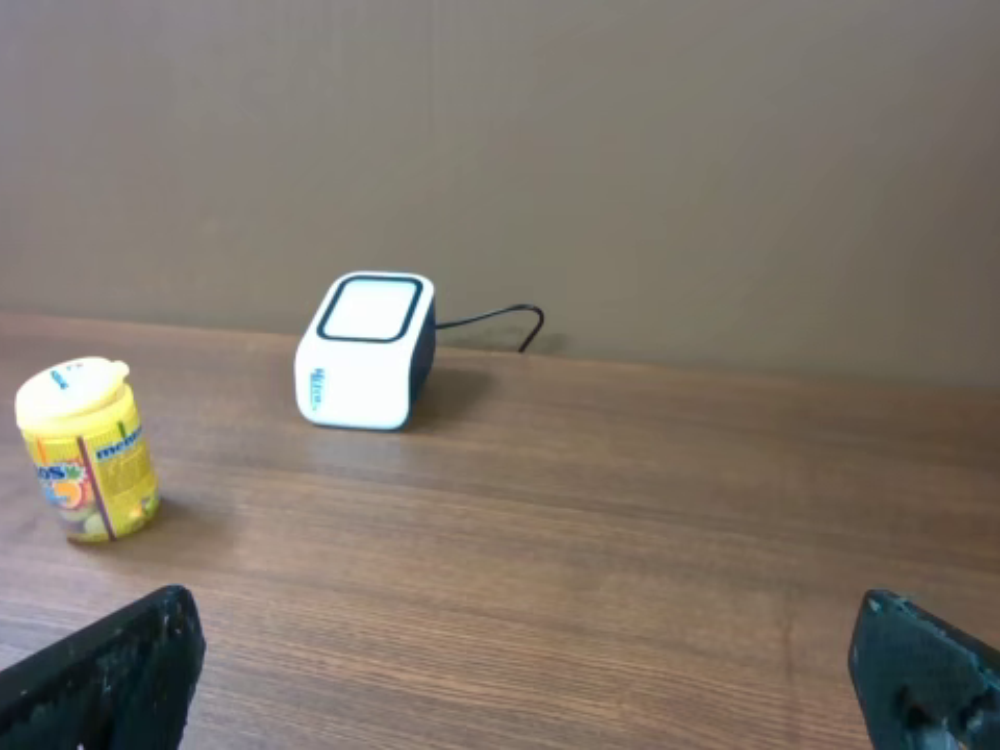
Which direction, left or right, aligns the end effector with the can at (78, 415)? left
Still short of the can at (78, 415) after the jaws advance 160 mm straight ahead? yes
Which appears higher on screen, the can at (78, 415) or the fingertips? the can at (78, 415)
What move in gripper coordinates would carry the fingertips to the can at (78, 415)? 245 mm left, then 101 mm down, then 247 mm forward
